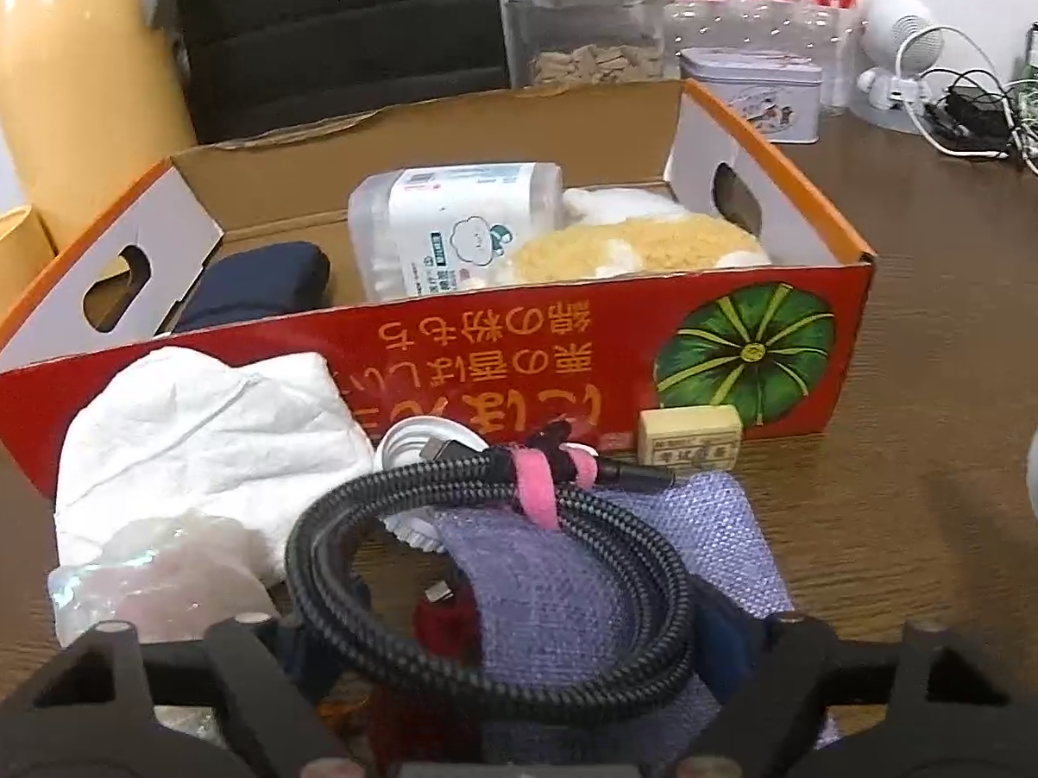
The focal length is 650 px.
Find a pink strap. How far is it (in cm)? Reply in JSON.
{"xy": [536, 486], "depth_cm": 15.6}
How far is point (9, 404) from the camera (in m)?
0.186
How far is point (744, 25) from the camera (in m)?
0.447
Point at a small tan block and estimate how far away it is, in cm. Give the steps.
Pixel: (690, 439)
Edges: (637, 444), (742, 437)
Size in pixels = √((742 - 637)² + (444 - 437)²) = 105 px
Real size ≈ 3.4 cm
Depth = focal length · real size / size in pixels = 650 · 3.4 / 105 = 21.0 cm
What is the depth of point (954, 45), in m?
0.446
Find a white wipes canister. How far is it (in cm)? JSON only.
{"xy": [455, 224], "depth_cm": 24.0}
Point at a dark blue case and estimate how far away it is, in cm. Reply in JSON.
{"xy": [259, 287], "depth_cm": 26.7}
